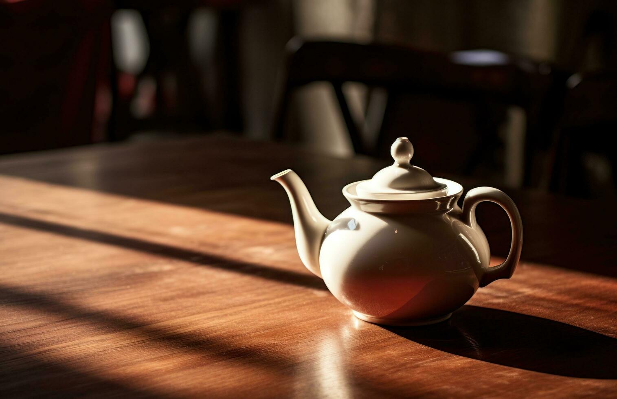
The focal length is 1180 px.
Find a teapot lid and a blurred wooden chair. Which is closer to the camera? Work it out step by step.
Teapot lid: at (401, 178), depth ≈ 102.8 cm
Blurred wooden chair: at (429, 82), depth ≈ 203.6 cm
Comparison: 102.8 < 203.6
Answer: teapot lid
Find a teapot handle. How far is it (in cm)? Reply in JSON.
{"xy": [514, 222], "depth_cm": 103.6}
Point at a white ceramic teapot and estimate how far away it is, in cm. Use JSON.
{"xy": [400, 243], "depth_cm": 101.9}
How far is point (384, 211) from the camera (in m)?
1.032
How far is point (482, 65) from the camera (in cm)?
193.1
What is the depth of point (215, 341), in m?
1.047
